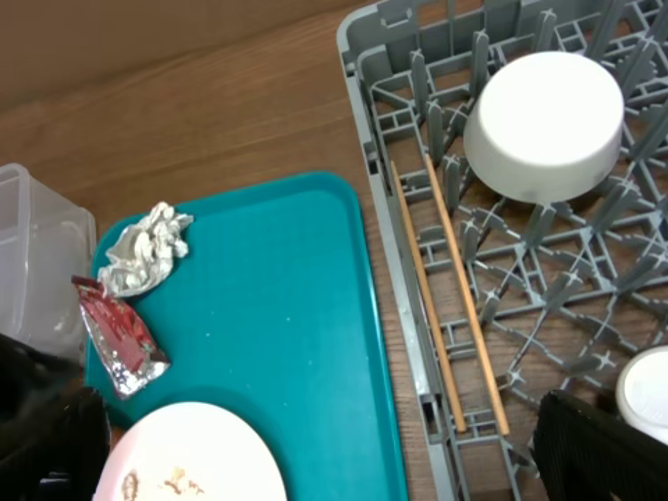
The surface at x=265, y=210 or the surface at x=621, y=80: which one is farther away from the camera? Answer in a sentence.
Of the two, the surface at x=265, y=210 and the surface at x=621, y=80, the farther is the surface at x=265, y=210.
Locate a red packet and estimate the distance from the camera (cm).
x=118, y=341, 43.1 cm
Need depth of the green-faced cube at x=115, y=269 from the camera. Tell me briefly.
I can't find the green-faced cube in this picture.
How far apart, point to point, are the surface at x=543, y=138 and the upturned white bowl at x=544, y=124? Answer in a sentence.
Measured in 3D, the distance from the surface at x=543, y=138 to the upturned white bowl at x=544, y=124 is 1.1 cm.
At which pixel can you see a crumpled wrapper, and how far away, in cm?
x=146, y=249, 45.6 cm
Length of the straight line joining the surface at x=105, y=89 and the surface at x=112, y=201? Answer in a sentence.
The direct distance between the surface at x=105, y=89 and the surface at x=112, y=201 works out to 17.8 cm.
